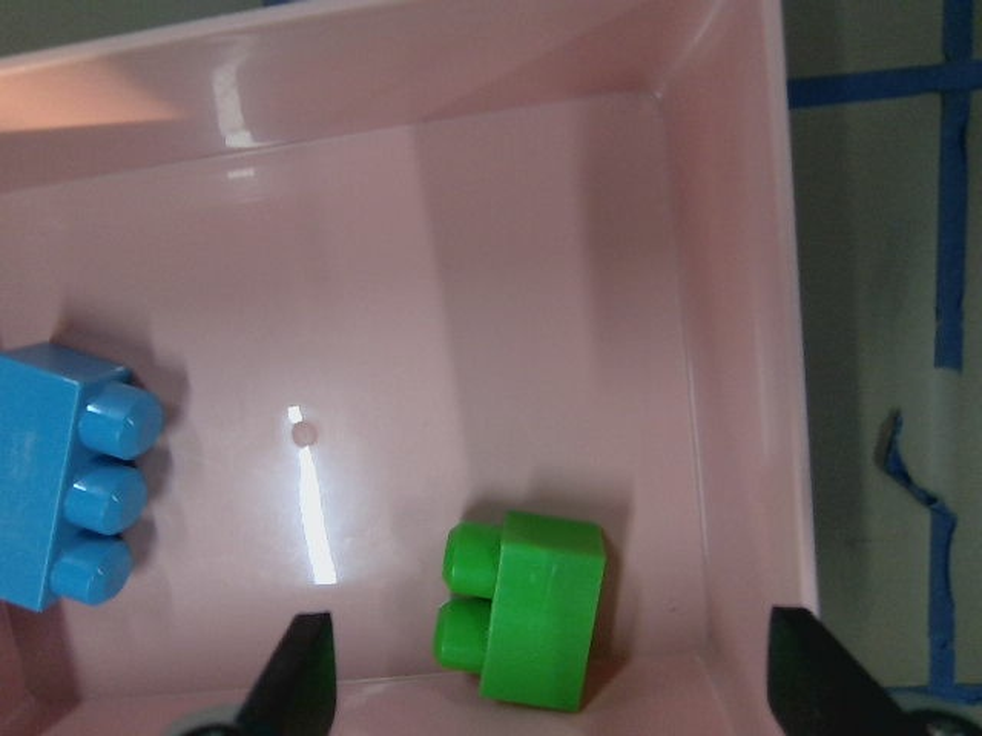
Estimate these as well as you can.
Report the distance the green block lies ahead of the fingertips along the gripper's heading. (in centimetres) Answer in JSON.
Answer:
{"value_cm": 11.0}
